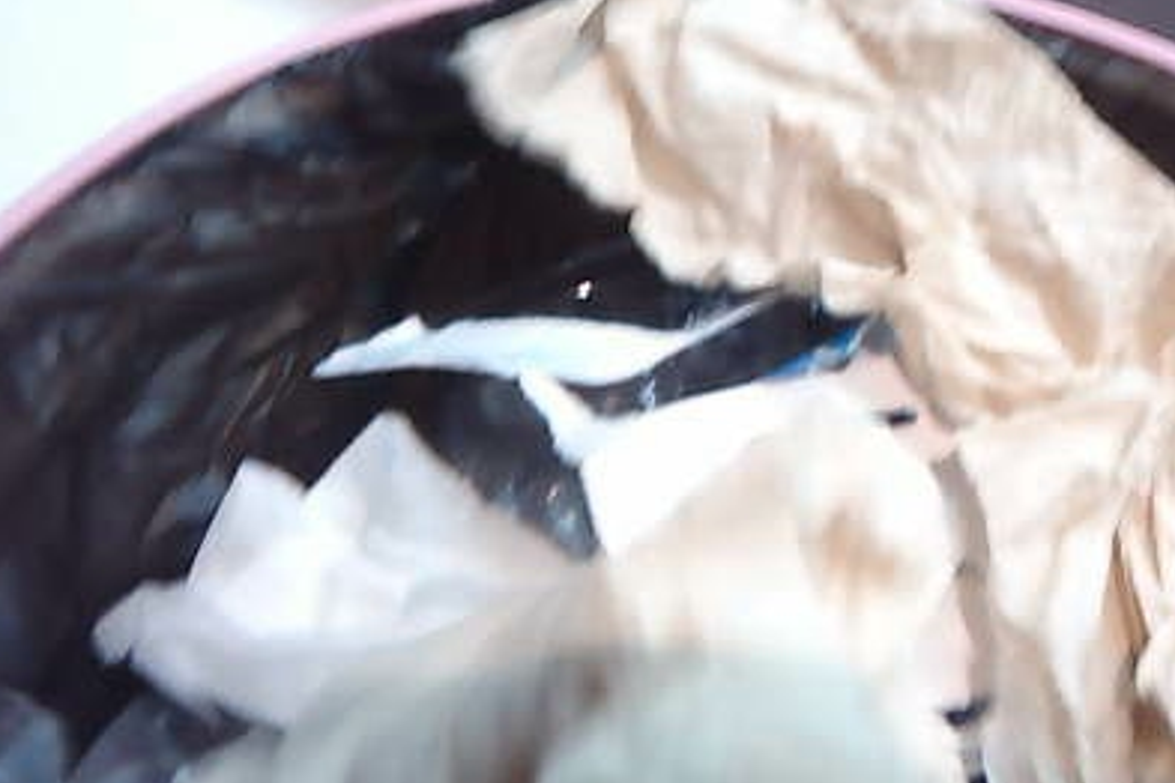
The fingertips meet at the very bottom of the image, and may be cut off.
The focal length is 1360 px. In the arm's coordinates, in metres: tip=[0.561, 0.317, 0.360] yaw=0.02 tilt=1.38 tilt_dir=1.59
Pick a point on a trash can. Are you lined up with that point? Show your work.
Trash can: at (16, 458)
Where the gripper would land if lowered vertically: below the image
Offset right in the image ≈ -0.096 m
Offset up in the image ≈ 0.069 m
Image right, in the arm's axes = (cos(yaw), sin(yaw)) = (cos(0.02), sin(0.02)) = (1.000, 0.020)
Image up, in the arm's axes = (-sin(yaw), cos(yaw)) = (-0.020, 1.000)
Move = offset right · image right + offset up · image up = -0.096 · (1.000, 0.020) + 0.069 · (-0.020, 1.000) = (-0.097, 0.067) m
New position = tip + move = (0.561, 0.317) + (-0.097, 0.067) = (0.464, 0.384) m
Distance to move = √((-0.097)² + 0.067²) = 0.118 m
Lined up (within 0.02 m)? 0.118 ≥ 0.02, so no
